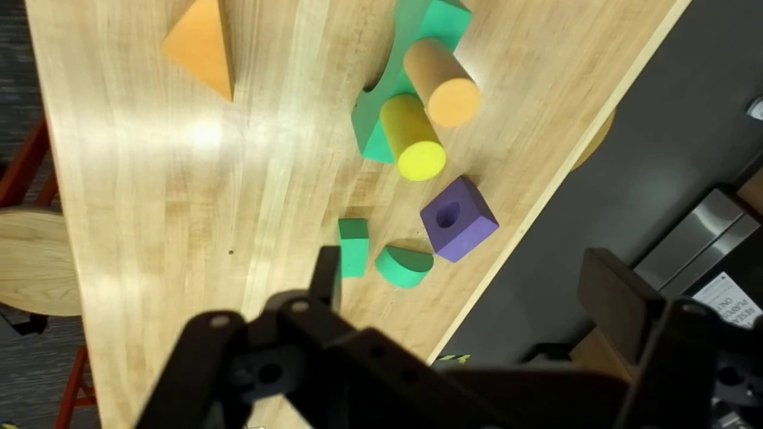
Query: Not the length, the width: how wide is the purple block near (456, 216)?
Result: 3.3 inches
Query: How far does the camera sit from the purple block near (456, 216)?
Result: 21.6 inches
